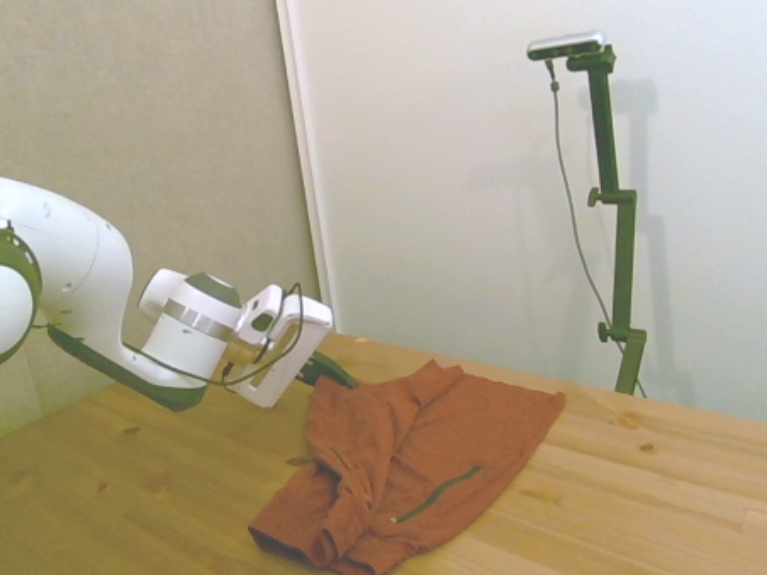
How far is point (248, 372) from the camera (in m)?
0.997
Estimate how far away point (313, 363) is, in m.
1.000
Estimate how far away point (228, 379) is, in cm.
102.2
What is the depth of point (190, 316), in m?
0.835
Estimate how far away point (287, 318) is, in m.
0.946
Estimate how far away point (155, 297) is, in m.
0.897
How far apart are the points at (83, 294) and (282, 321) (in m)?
0.331
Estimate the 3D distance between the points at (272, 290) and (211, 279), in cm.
12.3
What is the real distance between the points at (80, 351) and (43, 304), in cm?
7.6
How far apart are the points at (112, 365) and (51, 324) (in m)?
0.089
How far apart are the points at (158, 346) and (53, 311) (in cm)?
18.5
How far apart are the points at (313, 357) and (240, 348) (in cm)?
11.4
